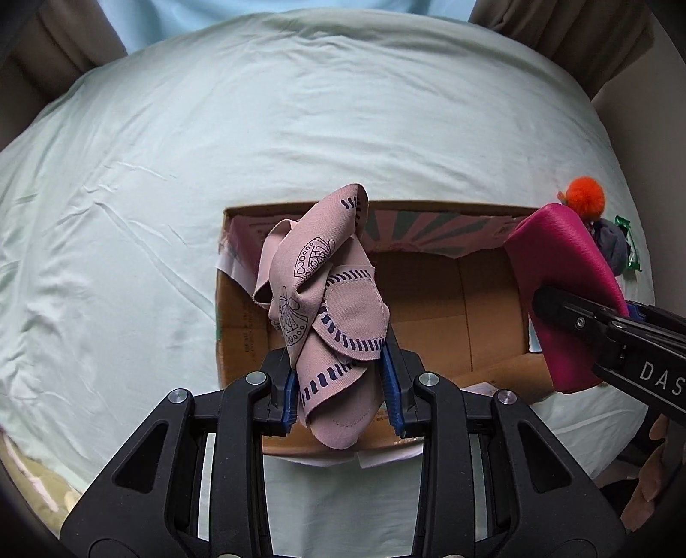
point (299,71) camera distance: 35 cm
more remote of point (133,265) and point (311,379): point (133,265)
camera depth of point (144,244): 27 cm
